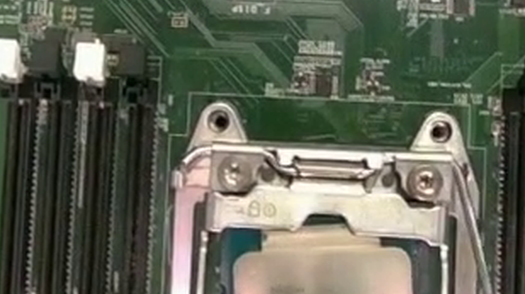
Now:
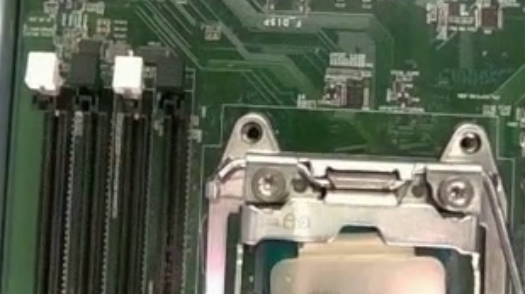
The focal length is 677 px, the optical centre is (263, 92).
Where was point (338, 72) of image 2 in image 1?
[307, 60]
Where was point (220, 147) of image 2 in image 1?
[186, 136]
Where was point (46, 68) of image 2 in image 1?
[7, 56]
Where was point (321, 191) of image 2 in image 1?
[288, 179]
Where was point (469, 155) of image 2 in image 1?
[440, 144]
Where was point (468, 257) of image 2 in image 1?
[436, 248]
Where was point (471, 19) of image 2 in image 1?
[442, 6]
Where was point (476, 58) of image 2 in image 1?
[448, 46]
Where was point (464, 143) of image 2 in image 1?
[435, 132]
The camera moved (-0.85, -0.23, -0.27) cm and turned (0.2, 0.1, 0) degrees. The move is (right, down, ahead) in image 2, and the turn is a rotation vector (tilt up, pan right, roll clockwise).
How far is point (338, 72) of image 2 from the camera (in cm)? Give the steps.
Match in image 1: (307, 60)
Lens distortion: small
With the camera's turn undone = (307, 60) rotated by (-0.2, -0.1, 0) degrees = (306, 62)
Shift in x = 306 - 338 = -32 px
Pixels from centre = 306 - 263 = 43 px
Depth = (focal length × move right - pixels from centre × move ahead) / shift = (677 × (-0.85) - 43 × (-0.27)) / (-32) = (-575.45 - (-11.61)) / (-32) = -563.84 / (-32) = 17.6 cm
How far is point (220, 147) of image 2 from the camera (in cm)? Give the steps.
Match in image 1: (186, 136)
Lens distortion: small
With the camera's turn undone = (186, 136) rotated by (-0.2, -0.1, 0) degrees = (185, 138)
Shift in x = 185 - 220 = -35 px
Pixels from centre = 185 - 263 = -78 px
Depth = (focal length × move right - pixels from centre × move ahead) / shift = (677 × (-0.85) - (-78) × (-0.27)) / (-35) = (-575.45 - 21.06) / (-35) = -596.51 / (-35) = 17.0 cm
